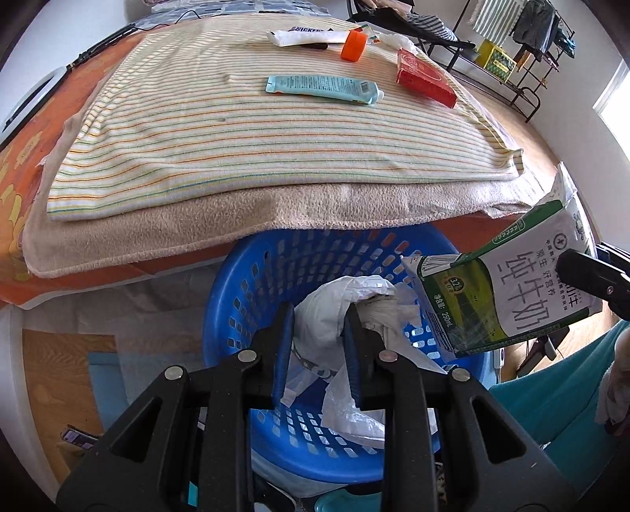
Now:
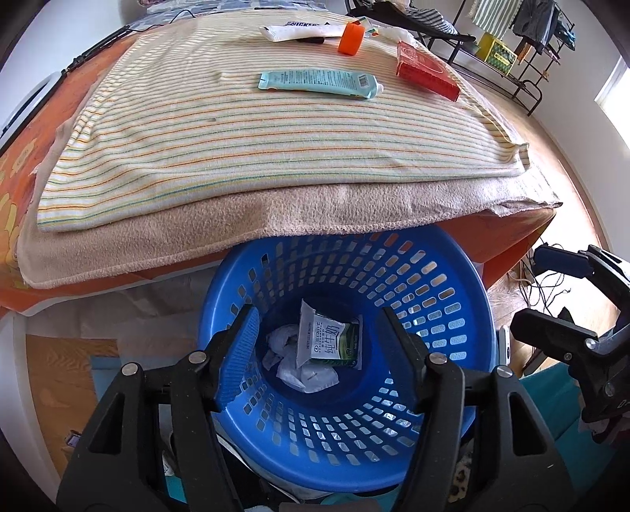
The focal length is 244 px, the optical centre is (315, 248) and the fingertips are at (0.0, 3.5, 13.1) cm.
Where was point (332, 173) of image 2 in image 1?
[336, 173]
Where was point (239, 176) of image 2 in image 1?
[250, 173]
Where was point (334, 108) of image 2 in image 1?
[337, 112]
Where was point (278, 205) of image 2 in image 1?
[286, 200]
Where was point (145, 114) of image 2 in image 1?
[156, 112]
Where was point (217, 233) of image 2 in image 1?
[228, 225]
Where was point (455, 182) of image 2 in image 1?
[450, 185]
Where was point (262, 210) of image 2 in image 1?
[271, 205]
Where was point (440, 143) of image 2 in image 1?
[436, 148]
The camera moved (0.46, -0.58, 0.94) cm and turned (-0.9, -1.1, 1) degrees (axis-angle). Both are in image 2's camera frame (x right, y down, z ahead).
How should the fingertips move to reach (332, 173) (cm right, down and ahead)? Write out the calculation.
In image 1: (336, 173)
Lens distortion: small
With the camera's turn undone = (336, 173) rotated by (0.9, 1.1, -1) degrees = (339, 168)
Disparity in x = 339 - 332 = 7 px, too small to triangulate
Depth ≈ 13.2 cm
Right of the camera ≈ 1.0 cm
Down from the camera ≈ -4.2 cm
Offset = (right, down, depth) - fingertips = (1.0, -4.2, 13.2) - (0.0, 3.5, 13.1) = (1.0, -7.7, 0.1) cm
Would the fingertips close on that exact spot? no
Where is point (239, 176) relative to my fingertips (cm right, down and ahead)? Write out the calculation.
In image 1: (250, 173)
Lens distortion: small
With the camera's turn undone = (250, 173) rotated by (0.9, 1.1, -1) degrees = (253, 170)
Disparity in x = 253 - 239 = 14 px
Pixels from centre = 253 - 315 = -62 px
Depth = (focal length × move right - pixels from centre × move ahead) / disparity = (244 × 0.46 - (-62) × 0.94) / 14 = (112.24 - (-58.28)) / 14 = 170.52 / 14 = 12.2 cm
Right of the camera ≈ -4.0 cm
Down from the camera ≈ -3.8 cm
Offset = (right, down, depth) - fingertips = (-4.0, -3.8, 12.2) - (0.0, 3.5, 13.1) = (-4.0, -7.3, -0.9) cm
Would the fingertips close on that exact spot? no
